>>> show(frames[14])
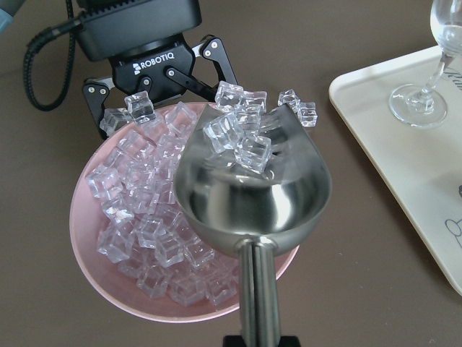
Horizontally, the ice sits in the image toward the left.
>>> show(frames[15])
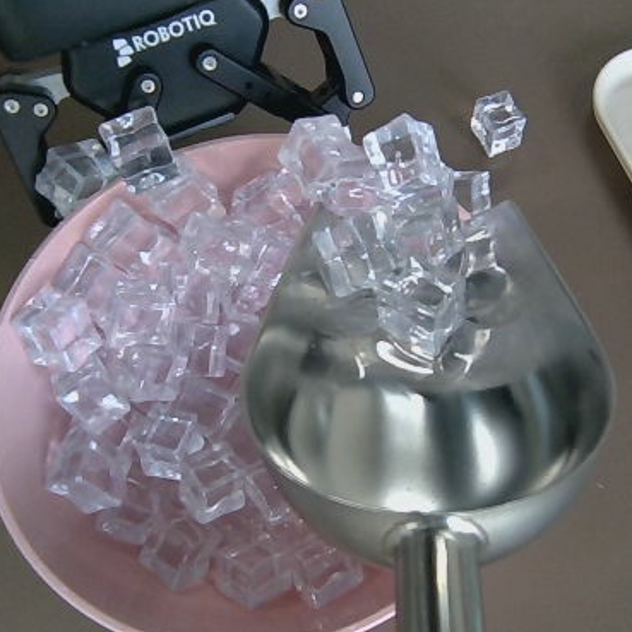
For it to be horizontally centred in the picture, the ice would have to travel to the left.
